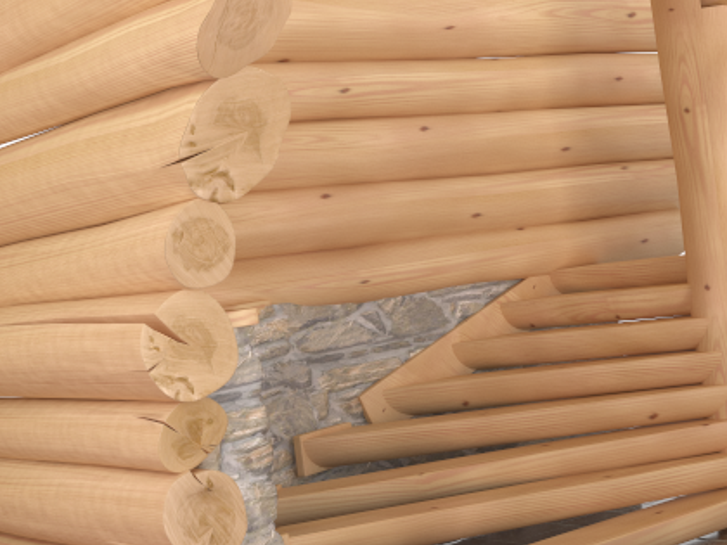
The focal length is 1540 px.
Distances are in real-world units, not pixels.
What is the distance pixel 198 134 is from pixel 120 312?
94 centimetres

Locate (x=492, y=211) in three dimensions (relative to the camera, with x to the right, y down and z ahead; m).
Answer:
(0.74, -0.35, 8.81)

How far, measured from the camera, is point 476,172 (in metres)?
8.92

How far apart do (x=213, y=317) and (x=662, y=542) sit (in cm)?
259

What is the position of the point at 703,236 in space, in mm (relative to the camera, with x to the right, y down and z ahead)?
(1817, -194, 8101)

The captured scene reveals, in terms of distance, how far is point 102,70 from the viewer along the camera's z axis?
640 centimetres

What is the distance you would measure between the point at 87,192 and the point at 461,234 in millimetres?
2642

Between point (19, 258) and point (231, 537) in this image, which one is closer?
point (231, 537)

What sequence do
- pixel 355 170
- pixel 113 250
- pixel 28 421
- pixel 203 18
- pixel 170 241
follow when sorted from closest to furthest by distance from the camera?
pixel 203 18, pixel 170 241, pixel 113 250, pixel 28 421, pixel 355 170

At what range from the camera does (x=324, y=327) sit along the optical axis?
8304mm

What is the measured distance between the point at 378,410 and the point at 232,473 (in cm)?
197

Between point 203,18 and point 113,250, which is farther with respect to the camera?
point 113,250

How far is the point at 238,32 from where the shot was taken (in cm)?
573

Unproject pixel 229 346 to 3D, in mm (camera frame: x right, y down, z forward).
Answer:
(-555, 309, 6453)

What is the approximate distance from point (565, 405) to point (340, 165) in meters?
1.76

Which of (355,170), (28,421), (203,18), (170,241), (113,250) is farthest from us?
(355,170)

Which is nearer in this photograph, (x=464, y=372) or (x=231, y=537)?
(x=231, y=537)

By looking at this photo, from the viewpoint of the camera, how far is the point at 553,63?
9.20 metres

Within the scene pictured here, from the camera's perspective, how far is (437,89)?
8.66 metres

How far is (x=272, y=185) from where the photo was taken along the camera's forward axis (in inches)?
319

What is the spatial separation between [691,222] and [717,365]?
0.78 m

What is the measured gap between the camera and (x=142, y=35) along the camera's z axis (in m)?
6.06

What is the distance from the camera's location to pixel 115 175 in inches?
258
